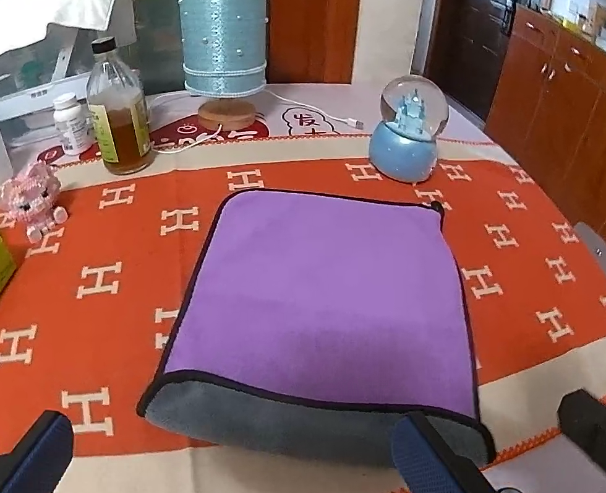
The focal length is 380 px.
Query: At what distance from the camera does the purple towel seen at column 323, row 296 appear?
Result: 37.3 cm
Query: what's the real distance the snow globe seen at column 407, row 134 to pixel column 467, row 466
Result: 48.5 cm
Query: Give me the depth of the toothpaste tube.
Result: not found
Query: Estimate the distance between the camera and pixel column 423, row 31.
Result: 284.2 cm
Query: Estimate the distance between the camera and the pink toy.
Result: 36.9 cm
